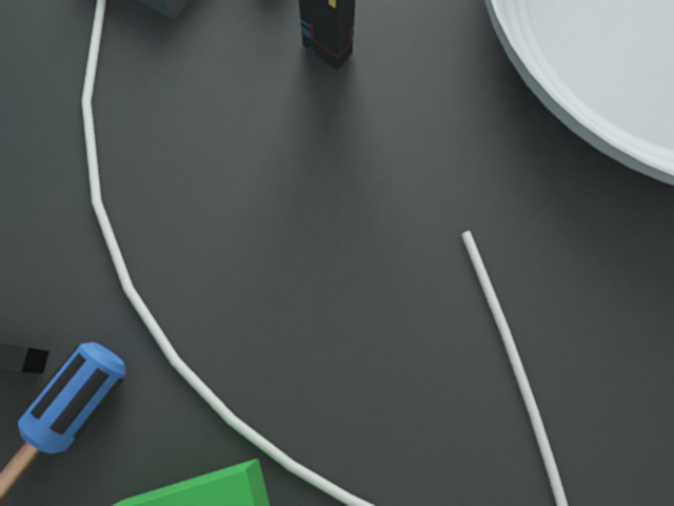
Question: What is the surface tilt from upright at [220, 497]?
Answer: ~90 degrees

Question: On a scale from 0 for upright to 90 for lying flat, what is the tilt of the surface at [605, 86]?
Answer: ~90 degrees

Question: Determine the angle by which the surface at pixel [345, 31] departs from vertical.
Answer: ~0 degrees

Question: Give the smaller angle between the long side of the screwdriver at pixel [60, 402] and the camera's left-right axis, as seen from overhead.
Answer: ~55 degrees

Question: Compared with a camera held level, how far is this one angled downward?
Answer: ~75 degrees

